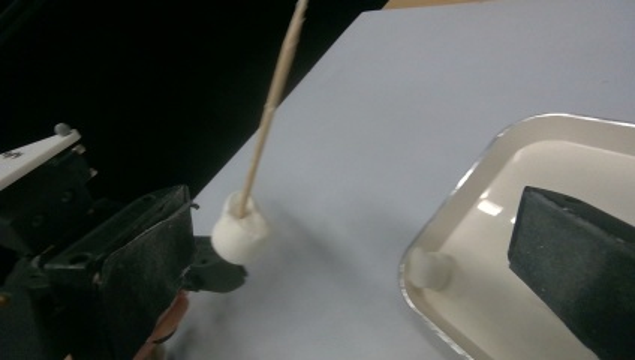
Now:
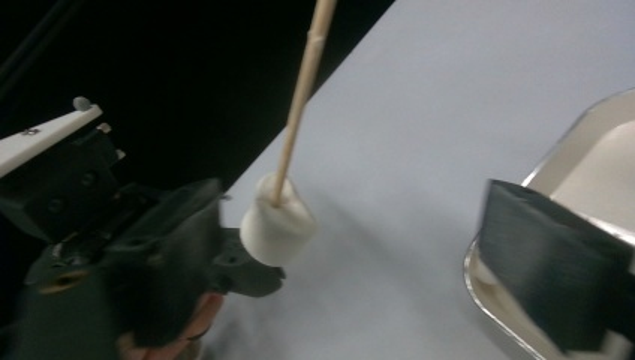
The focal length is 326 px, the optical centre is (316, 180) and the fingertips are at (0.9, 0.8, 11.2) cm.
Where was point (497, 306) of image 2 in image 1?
[426, 305]
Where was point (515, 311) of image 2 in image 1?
[440, 309]
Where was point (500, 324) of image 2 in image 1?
[426, 320]
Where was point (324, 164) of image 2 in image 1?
[286, 175]
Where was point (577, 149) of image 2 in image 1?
[494, 164]
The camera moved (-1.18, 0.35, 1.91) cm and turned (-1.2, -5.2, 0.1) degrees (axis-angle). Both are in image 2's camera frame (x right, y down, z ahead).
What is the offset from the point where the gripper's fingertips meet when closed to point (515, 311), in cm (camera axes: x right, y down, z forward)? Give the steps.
In image 1: (440, 309)
Lens distortion: small
With the camera's turn undone = (440, 309) rotated by (1.2, 5.2, -0.1) degrees = (474, 306)
Parallax in x = 474 − 515 = -41 px
Pixels from centre = 474 − 316 = 158 px
Depth = (focal length × move right − pixels from centre × move ahead) / parallax = (326 × (-1.18) − 158 × 1.91) / (-41) = (-384.68 − 301.78) / (-41) = -686.46 / (-41) = 16.7 cm
Right of the camera ≈ 10.3 cm
Down from the camera ≈ 6.8 cm
From the fingertips = (right, down, depth) − fingertips = (10.3, 6.8, 16.7) − (0.9, 0.8, 11.2) = (9.4, 6.0, 5.5) cm
Between the fingers? no
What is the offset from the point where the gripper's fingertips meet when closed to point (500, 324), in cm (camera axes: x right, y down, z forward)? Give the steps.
In image 1: (426, 320)
Lens distortion: small
With the camera's turn undone = (426, 320) rotated by (1.2, 5.2, -0.1) degrees = (459, 317)
Parallax in x = 459 − 500 = -41 px
Pixels from centre = 459 − 316 = 143 px
Depth = (focal length × move right − pixels from centre × move ahead) / parallax = (326 × (-1.18) − 143 × 1.91) / (-41) = (-384.68 − 273.13) / (-41) = -657.81 / (-41) = 16.0 cm
Right of the camera ≈ 9.2 cm
Down from the camera ≈ 7.1 cm
From the fingertips = (right, down, depth) − fingertips = (9.2, 7.1, 16.0) − (0.9, 0.8, 11.2) = (8.3, 6.3, 4.8) cm
Between the fingers? no
